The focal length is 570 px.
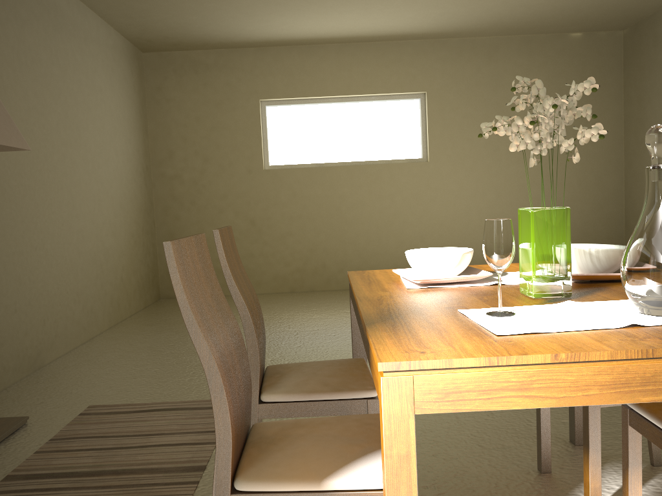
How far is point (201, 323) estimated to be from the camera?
4.22 ft

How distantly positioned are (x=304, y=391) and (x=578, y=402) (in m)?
1.00

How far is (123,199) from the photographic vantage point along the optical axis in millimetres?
5984

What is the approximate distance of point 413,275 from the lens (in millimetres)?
2072

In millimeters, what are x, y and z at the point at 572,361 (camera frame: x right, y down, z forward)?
(439, 206, 1042)

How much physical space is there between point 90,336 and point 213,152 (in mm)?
2850

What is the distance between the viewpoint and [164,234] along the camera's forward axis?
7.05 m

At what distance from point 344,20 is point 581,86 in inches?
196

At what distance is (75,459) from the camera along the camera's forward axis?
8.35 ft

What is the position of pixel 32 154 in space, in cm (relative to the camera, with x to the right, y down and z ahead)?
(-216, -67, 414)

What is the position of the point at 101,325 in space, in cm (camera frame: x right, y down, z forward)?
(-210, 71, 525)

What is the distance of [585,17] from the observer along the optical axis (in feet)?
20.7

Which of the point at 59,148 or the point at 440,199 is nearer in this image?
the point at 59,148

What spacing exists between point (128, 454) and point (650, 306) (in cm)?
222

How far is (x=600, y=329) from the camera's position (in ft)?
3.97

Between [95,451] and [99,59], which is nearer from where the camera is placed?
[95,451]

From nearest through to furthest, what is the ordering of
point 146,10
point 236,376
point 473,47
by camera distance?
point 236,376
point 146,10
point 473,47

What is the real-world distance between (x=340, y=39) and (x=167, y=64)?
82.5 inches

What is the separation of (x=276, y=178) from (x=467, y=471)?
5.20 metres

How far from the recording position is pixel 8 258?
3764 mm

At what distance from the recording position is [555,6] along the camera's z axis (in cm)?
592

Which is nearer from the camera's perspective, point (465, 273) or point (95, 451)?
point (465, 273)

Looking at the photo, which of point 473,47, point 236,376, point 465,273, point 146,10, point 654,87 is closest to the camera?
point 236,376
